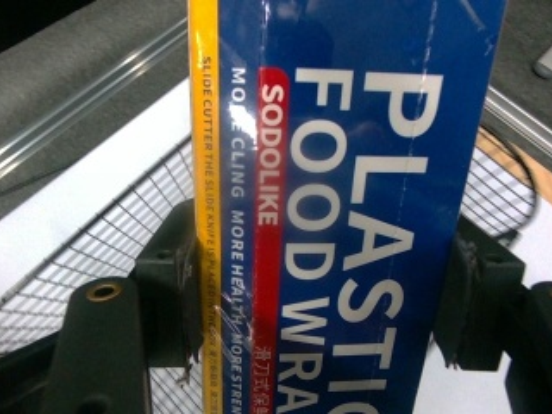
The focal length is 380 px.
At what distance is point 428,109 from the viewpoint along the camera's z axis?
61 millimetres

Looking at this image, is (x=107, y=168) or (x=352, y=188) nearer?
(x=352, y=188)

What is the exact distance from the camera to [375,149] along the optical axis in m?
0.063

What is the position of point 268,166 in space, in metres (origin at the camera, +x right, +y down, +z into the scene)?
(-0.001, -0.007, 0.063)

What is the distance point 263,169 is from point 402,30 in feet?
0.101

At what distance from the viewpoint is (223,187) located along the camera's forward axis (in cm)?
6.5

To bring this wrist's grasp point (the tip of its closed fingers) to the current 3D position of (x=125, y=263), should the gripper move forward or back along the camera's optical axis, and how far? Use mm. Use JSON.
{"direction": "forward", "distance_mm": 250}

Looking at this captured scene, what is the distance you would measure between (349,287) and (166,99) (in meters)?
0.402

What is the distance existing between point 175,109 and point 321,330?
15.34 inches

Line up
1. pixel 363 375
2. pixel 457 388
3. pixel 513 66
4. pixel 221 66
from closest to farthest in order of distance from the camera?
pixel 221 66 → pixel 363 375 → pixel 457 388 → pixel 513 66

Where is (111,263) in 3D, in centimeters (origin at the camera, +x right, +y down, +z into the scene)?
(-16.0, 5.5, 36.2)

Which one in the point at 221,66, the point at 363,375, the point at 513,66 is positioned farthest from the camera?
the point at 513,66

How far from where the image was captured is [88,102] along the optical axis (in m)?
0.492

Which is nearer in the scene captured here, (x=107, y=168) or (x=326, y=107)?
(x=326, y=107)

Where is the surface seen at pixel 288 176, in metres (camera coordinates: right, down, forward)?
(0.002, -0.005, 0.064)

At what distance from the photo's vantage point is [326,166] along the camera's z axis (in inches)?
2.51

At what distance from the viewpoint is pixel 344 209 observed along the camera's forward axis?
6.7 centimetres

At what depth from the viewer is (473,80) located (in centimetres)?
6.0

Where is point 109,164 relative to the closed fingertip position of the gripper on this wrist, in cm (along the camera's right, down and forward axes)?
(-18.6, -5.2, 28.6)

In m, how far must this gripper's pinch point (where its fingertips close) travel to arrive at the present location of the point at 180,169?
0.304

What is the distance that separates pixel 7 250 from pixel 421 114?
1.393ft

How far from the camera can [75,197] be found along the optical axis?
0.386m

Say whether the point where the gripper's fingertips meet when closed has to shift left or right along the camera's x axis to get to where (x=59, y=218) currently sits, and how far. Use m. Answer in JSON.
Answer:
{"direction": "left", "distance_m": 0.229}

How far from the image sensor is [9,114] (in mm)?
917

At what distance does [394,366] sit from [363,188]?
0.132ft

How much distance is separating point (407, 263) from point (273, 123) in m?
0.037
